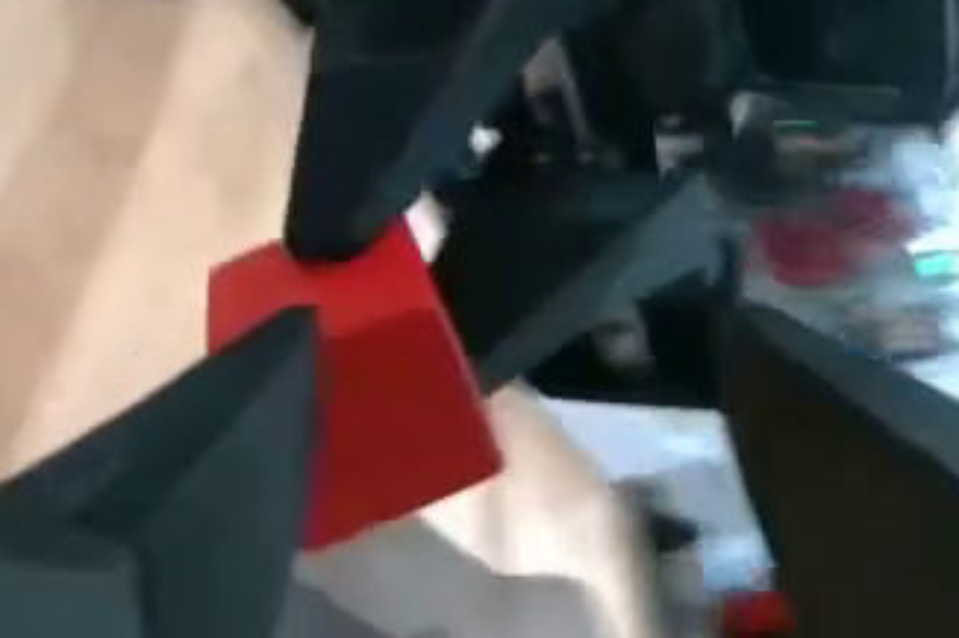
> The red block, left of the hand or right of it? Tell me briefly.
Left!
